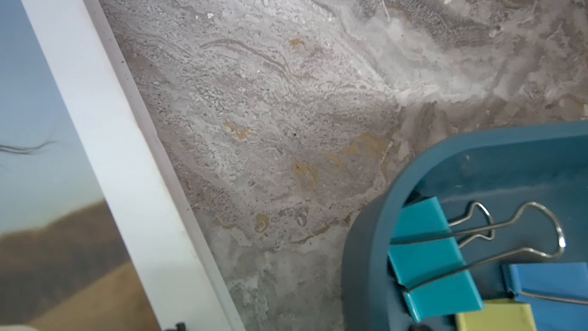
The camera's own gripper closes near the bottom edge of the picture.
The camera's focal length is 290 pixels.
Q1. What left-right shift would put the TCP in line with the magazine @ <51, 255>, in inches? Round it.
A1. Left by 3in

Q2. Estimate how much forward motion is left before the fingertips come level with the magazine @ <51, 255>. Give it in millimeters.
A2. 8mm

